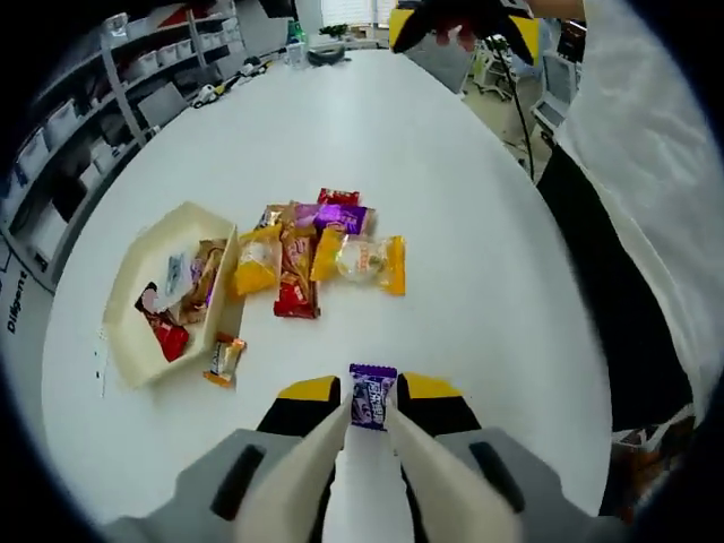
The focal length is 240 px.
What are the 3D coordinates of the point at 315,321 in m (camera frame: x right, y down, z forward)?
(-0.039, 0.039, 0.175)

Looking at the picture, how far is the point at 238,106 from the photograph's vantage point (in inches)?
20.38

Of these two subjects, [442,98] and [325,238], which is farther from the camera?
[442,98]

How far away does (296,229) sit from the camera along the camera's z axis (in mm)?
212

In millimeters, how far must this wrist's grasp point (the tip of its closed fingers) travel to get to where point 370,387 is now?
21

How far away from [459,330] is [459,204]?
137mm

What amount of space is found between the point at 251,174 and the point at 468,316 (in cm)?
31.3

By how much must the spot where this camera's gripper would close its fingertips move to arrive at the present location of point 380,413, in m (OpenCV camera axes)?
(0.011, 0.035, 0.000)

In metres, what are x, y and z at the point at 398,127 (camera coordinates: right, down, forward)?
(0.051, -0.229, 0.330)

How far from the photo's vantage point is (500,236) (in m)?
0.209

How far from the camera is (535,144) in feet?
5.175

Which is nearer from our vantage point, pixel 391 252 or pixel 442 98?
pixel 391 252

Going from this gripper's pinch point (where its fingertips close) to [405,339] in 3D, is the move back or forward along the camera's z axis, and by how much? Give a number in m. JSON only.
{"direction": "forward", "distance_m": 0.041}

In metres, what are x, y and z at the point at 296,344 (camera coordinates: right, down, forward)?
(-0.052, 0.055, 0.166)

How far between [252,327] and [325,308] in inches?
2.47

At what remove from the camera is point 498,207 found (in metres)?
0.230

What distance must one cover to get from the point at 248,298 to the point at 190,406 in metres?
0.114

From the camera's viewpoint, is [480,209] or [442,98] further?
[442,98]

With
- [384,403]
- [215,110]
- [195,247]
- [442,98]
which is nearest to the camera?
[384,403]

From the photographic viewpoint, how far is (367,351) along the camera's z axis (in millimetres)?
162

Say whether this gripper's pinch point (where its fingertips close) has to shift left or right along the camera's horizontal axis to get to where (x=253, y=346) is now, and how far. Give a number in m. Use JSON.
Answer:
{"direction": "left", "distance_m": 0.086}

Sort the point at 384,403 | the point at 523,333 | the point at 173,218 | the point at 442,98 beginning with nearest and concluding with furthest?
the point at 384,403
the point at 523,333
the point at 173,218
the point at 442,98

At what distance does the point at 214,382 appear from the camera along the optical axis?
5.60 inches

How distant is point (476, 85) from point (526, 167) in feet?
8.230

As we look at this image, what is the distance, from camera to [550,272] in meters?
0.186

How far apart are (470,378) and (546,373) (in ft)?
0.239

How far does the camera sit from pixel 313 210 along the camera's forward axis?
214 millimetres
